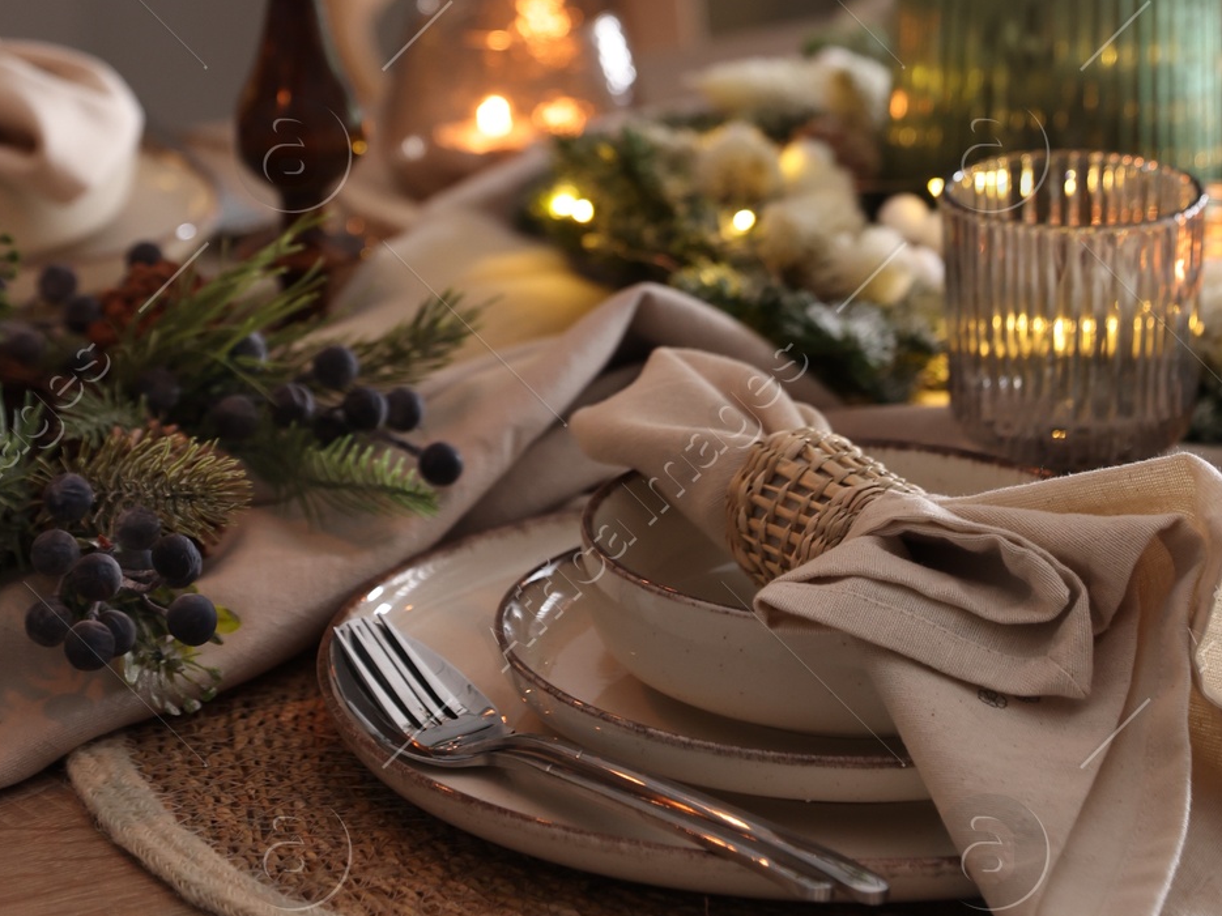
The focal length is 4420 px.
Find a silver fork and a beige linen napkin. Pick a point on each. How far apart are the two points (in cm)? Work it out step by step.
Silver fork: pixel (488, 741), depth ≈ 120.4 cm
Beige linen napkin: pixel (1061, 694), depth ≈ 119.1 cm
Difference in the image plane ≈ 15.6 cm
Depth difference = 120.4 - 119.1 = 1.3 cm
Straight-line distance = √(difference in the image plane² + depth difference²) = √(15.6² + 1.3²) = 15.7 cm
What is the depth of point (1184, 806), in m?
1.151
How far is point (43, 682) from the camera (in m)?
1.271
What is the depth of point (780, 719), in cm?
120.9
